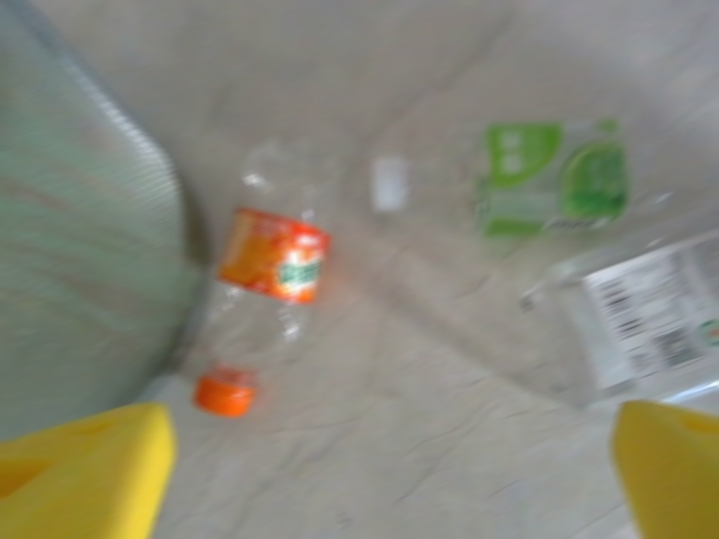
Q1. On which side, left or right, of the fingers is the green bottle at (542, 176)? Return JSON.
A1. {"answer": "right"}

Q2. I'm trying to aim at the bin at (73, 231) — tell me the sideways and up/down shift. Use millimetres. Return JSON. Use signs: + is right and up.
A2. {"right_mm": -114, "up_mm": 1}

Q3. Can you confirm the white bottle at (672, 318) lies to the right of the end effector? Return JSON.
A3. {"answer": true}

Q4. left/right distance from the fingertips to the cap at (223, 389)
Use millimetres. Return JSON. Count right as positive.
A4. {"right_mm": -89}

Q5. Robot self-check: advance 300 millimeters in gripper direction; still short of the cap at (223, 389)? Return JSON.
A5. {"answer": false}

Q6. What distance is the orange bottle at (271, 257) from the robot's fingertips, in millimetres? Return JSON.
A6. {"answer_mm": 174}

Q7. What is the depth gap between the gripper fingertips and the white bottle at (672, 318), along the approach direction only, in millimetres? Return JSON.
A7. {"answer_mm": 130}

